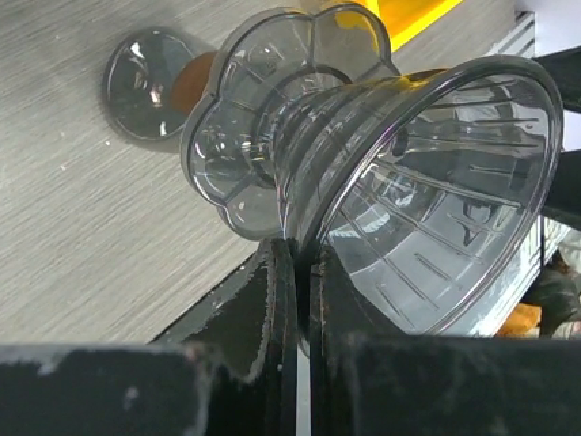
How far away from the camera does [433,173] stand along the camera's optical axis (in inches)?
7.51

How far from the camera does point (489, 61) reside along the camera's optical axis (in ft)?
0.44

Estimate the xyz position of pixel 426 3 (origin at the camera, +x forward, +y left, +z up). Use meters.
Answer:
(0.497, -0.132, 0.207)

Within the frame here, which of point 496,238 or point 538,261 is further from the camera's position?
point 538,261

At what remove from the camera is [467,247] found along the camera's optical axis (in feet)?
0.63

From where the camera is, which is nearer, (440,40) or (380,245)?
(380,245)

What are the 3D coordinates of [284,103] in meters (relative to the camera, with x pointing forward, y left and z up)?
(0.197, 0.002, 0.043)

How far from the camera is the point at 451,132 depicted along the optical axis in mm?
181

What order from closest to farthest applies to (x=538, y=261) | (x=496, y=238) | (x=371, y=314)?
1. (x=371, y=314)
2. (x=496, y=238)
3. (x=538, y=261)

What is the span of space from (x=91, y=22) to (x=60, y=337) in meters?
0.23

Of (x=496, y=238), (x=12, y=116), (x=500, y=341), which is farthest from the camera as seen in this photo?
(x=12, y=116)

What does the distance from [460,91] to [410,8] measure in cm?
37.3

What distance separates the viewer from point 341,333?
83mm

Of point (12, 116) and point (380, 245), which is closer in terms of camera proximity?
point (380, 245)

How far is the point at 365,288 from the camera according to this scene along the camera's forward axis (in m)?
0.19

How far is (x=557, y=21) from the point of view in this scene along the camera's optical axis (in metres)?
0.75

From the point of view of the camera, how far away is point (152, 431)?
3.2cm

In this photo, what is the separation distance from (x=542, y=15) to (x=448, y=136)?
71.1 cm

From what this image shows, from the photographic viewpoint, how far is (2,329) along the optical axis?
37.2cm

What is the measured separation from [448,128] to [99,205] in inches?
11.24

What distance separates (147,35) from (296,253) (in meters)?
0.29

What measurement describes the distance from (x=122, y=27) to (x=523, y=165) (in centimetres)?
28.7

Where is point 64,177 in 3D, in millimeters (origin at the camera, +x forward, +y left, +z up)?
(366, 153, 28)
